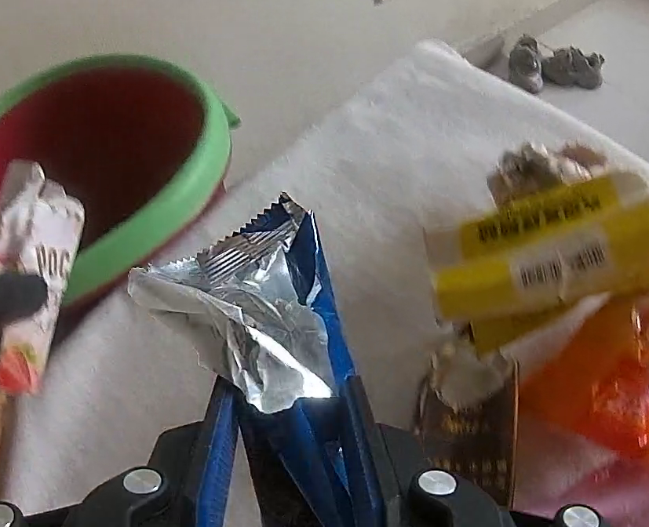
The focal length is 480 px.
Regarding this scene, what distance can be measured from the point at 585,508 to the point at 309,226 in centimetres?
10.4

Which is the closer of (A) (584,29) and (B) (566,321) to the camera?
(B) (566,321)

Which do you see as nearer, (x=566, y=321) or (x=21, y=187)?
(x=21, y=187)

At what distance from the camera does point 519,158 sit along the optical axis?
0.794ft

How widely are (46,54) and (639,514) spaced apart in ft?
1.978

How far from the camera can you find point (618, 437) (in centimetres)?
16.0

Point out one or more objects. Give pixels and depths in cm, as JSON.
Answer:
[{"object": "bin", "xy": [168, 216], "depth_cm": 25.2}, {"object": "pink wrapper", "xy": [639, 507], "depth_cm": 14.6}, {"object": "dark packet", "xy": [474, 436], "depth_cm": 19.3}, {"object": "orange bag", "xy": [623, 397], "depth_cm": 17.0}, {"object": "white cloth-covered table", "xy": [442, 122], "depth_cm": 32.5}, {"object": "yellow box", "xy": [552, 256], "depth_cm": 18.6}]

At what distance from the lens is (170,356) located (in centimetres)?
23.7

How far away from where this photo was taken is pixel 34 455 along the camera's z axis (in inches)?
7.82

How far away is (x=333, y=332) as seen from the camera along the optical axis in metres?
0.127

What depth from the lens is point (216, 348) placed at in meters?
0.114

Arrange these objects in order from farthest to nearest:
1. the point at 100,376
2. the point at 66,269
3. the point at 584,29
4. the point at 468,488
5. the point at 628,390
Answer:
the point at 584,29 → the point at 100,376 → the point at 66,269 → the point at 628,390 → the point at 468,488

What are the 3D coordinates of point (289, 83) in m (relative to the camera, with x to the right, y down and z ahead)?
(-0.052, -0.280, 0.711)

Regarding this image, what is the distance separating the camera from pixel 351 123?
0.327 metres

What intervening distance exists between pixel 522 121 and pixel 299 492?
1.033ft

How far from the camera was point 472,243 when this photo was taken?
20.7 centimetres

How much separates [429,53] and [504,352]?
0.861 feet

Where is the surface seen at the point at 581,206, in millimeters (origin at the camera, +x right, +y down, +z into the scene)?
(115, -26, 192)
